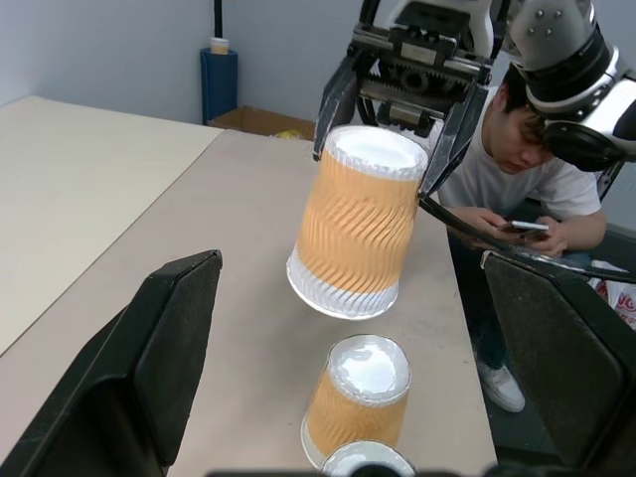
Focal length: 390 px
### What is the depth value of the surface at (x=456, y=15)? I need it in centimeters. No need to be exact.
about 21 centimeters

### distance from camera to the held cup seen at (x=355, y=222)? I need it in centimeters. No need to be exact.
about 20 centimeters

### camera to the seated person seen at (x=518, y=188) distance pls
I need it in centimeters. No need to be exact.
about 95 centimeters

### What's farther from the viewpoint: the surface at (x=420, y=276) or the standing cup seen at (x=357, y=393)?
the surface at (x=420, y=276)

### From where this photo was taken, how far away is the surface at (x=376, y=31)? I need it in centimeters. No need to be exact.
about 21 centimeters

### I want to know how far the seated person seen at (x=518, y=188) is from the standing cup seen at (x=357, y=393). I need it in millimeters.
about 891 millimeters

